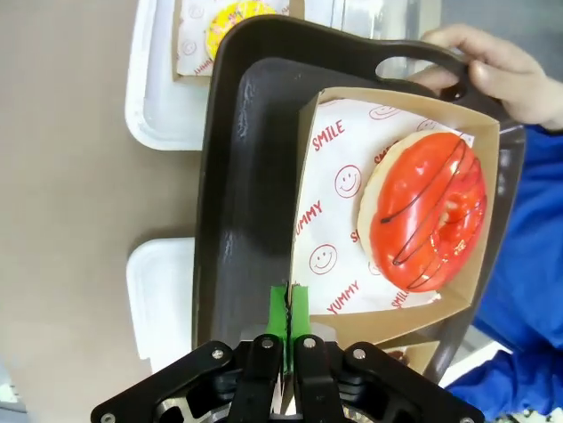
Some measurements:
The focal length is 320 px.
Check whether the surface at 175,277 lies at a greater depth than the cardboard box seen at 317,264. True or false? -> true
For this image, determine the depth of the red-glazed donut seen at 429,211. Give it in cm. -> 14.6 centimeters
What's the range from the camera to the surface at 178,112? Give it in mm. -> 334 millimeters
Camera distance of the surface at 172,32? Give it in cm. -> 30.1 centimeters
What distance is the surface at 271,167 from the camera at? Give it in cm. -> 18.8 centimeters
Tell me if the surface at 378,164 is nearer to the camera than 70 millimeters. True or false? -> false
